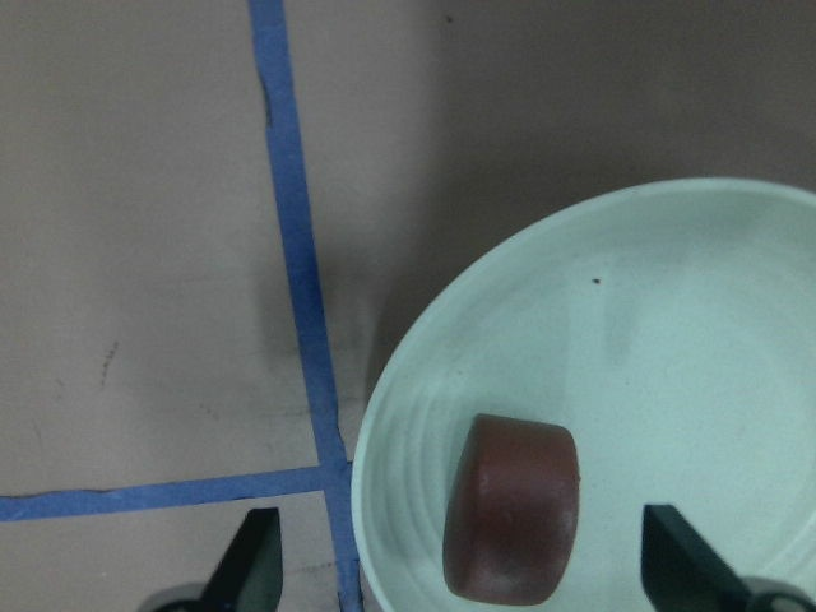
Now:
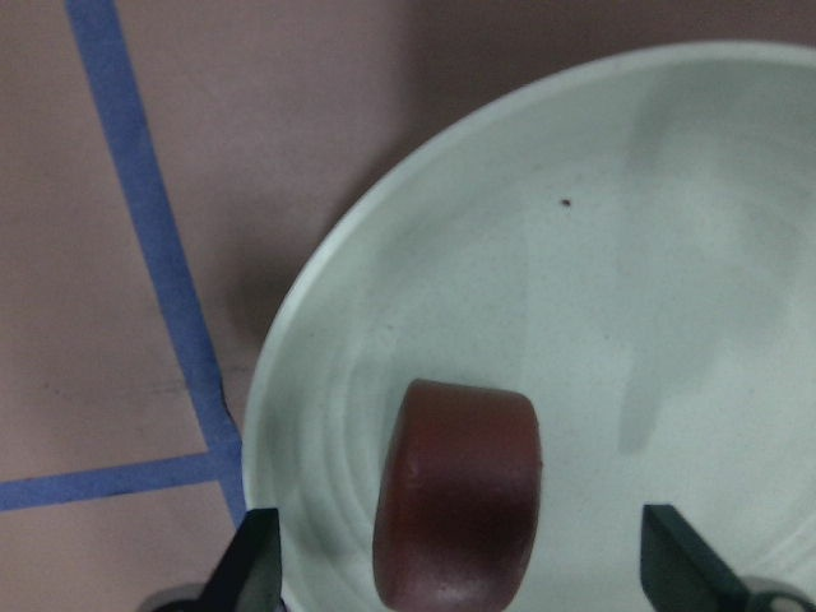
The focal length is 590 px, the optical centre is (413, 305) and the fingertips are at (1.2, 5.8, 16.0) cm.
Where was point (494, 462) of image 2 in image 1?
[541, 482]
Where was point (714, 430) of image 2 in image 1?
[714, 460]
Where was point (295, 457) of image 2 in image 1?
[384, 475]
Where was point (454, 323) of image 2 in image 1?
[509, 370]
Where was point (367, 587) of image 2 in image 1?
[432, 586]
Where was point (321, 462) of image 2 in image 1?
[402, 479]
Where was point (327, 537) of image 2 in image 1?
[402, 542]
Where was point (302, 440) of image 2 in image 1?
[390, 461]
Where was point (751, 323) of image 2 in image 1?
[739, 375]
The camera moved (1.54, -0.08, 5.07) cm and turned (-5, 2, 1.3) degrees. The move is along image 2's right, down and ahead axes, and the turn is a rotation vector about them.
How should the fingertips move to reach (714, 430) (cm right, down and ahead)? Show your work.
Same point in image 1: (714, 460)
Lens distortion: small
Without the rotation = (714, 460) rotated by (5, -2, -1.3) degrees = (686, 398)
Disparity in y = 398 - 430 = -32 px
Pixels from centre = 398 - 305 = 93 px
Depth = (focal length × move down - pixels from centre × move ahead) / disparity = (590 × (-0.08) - 93 × 5.07) / (-32) = (-47.2 - 471.51) / (-32) = -518.71 / (-32) = 16.2 cm
Right of the camera = (x - centre x) × depth / focal length = (714 - 413) × 16.2 / 590 = 8.3 cm
Down from the camera = (y - centre y) × depth / focal length = (430 - 305) × 16.2 / 590 = 3.4 cm
Offset = (right, down, depth) - fingertips = (8.3, 3.4, 16.2) - (1.2, 5.8, 16.0) = (7.1, -2.4, 0.2) cm
Between the fingers? no
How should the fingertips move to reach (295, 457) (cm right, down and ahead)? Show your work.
Same point in image 1: (384, 475)
Lens distortion: small
Without the rotation = (384, 475) rotated by (5, -2, -1.3) degrees = (367, 422)
Disparity in x = 367 - 295 = 72 px
Pixels from centre = 367 - 413 = -46 px
Depth = (focal length × move right - pixels from centre × move ahead) / disparity = (590 × 1.54 - (-46) × 5.07) / 72 = (908.6 - (-233.22)) / 72 = 1141.82 / 72 = 15.9 cm
Right of the camera = (x - centre x) × depth / focal length = (295 - 413) × 15.9 / 590 = -3.2 cm
Down from the camera = (y - centre y) × depth / focal length = (457 - 305) × 15.9 / 590 = 4.1 cm
Offset = (right, down, depth) - fingertips = (-3.2, 4.1, 15.9) - (1.2, 5.8, 16.0) = (-4.4, -1.7, -0.1) cm
Between the fingers? no
